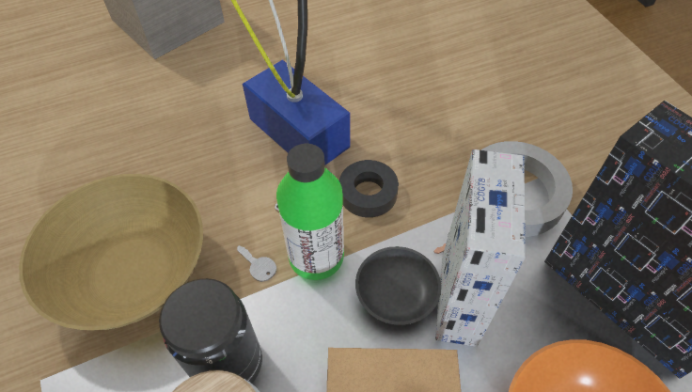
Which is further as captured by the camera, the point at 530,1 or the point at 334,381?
the point at 530,1

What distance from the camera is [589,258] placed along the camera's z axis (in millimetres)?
503

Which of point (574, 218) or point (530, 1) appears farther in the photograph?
point (530, 1)

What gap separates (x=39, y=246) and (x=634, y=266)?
1.779 ft

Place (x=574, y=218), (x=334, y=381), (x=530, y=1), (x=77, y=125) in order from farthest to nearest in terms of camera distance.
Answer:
(x=530, y=1) > (x=77, y=125) > (x=574, y=218) > (x=334, y=381)

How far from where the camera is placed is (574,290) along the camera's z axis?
0.54 metres

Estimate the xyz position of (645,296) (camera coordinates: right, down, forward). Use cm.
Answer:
(25.7, 8.7, 47.1)

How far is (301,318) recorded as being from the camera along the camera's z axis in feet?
1.74

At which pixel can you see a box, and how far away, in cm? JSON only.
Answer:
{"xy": [666, 240], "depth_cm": 42.0}

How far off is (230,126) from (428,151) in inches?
9.50

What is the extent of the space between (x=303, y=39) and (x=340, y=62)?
0.17m

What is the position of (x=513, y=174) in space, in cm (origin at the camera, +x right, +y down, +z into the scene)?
(12.5, -1.6, 40.9)

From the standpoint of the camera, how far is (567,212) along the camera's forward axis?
0.60 metres

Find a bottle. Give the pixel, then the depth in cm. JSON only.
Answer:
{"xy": [311, 213], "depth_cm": 45.9}

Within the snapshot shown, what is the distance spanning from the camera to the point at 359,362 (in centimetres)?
44.4

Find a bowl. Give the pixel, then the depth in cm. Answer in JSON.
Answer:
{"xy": [111, 252], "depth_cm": 57.1}

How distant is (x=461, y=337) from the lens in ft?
1.64

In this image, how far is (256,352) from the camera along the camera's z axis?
0.47 m

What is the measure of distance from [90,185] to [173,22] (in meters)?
0.28

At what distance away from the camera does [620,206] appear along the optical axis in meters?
0.44

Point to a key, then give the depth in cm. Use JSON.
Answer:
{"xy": [259, 266], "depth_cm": 56.1}
